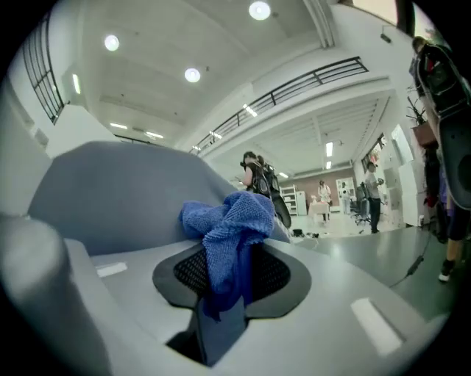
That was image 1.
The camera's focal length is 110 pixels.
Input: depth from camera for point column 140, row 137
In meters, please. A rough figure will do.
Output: 6.0 m.
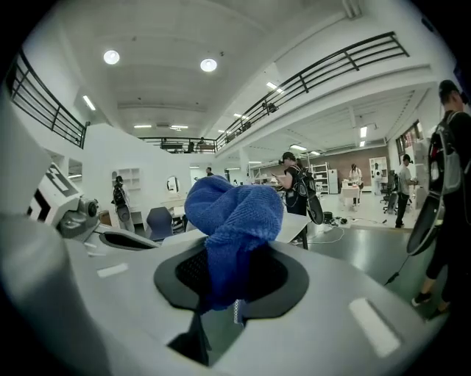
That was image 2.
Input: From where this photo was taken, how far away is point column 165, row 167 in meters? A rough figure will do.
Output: 3.3 m.
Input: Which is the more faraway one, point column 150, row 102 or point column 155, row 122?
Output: Point column 155, row 122.
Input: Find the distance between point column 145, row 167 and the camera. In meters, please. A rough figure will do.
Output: 2.9 m.
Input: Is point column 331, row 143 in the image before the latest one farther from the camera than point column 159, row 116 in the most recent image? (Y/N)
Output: N.
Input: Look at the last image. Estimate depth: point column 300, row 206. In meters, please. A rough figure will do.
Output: 1.4 m.
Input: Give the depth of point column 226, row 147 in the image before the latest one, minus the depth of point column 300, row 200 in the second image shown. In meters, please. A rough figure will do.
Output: 1.9 m.
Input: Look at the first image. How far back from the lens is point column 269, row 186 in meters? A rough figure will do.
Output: 1.3 m.
